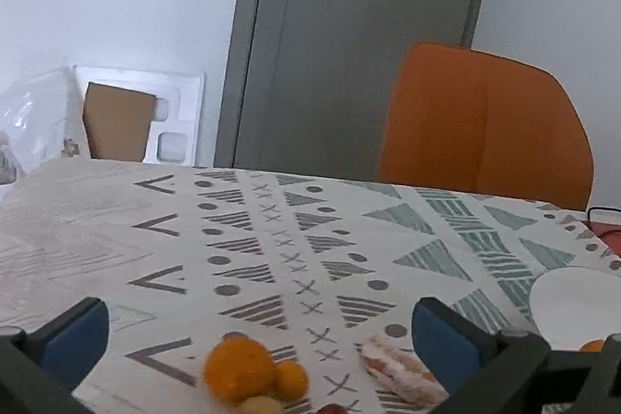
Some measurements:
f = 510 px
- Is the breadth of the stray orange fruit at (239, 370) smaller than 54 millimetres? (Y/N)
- Y
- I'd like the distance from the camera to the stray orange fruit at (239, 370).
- 11.1 inches
